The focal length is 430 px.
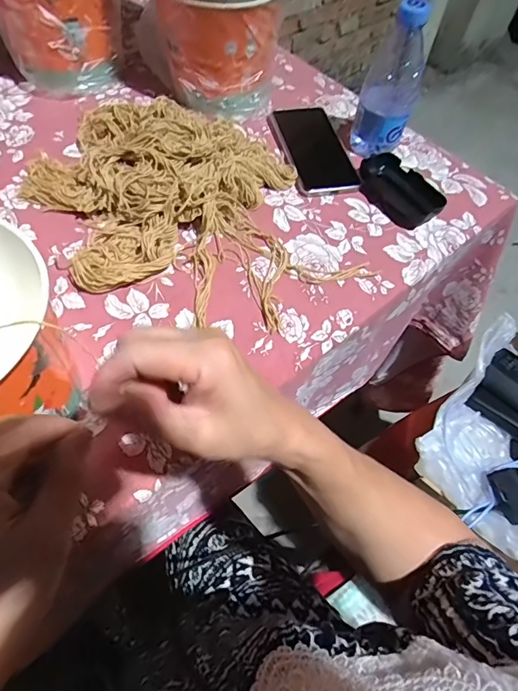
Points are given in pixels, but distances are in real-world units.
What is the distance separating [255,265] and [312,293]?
6.9 centimetres

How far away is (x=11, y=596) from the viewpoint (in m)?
0.164

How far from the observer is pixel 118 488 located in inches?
12.99

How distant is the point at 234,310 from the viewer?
0.423m

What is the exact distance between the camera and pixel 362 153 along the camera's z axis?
56.9cm

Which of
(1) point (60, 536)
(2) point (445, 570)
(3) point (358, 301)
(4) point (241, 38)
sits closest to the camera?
(1) point (60, 536)

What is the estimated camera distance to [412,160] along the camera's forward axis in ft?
1.898

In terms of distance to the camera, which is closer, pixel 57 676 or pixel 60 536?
pixel 60 536

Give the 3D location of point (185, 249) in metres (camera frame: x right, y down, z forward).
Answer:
(-0.079, -0.103, 0.459)

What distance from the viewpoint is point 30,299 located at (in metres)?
0.259

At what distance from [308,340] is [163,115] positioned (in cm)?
30.1

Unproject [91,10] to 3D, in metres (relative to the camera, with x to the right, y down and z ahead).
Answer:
(-0.210, -0.420, 0.534)

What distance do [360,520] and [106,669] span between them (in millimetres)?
380

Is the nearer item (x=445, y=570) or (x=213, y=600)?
(x=445, y=570)

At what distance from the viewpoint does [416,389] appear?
3.206 ft

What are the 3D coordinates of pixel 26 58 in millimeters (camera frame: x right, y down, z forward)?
(-302, -373, 554)

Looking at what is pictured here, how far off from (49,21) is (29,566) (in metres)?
0.613

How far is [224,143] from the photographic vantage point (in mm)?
492

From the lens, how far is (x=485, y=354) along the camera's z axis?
25.81 inches

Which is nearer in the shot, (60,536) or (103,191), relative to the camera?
(60,536)

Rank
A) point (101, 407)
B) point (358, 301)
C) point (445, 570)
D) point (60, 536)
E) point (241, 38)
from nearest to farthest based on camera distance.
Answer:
point (60, 536) < point (101, 407) < point (445, 570) < point (358, 301) < point (241, 38)

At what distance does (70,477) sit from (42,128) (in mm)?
525

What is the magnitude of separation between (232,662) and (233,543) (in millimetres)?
264
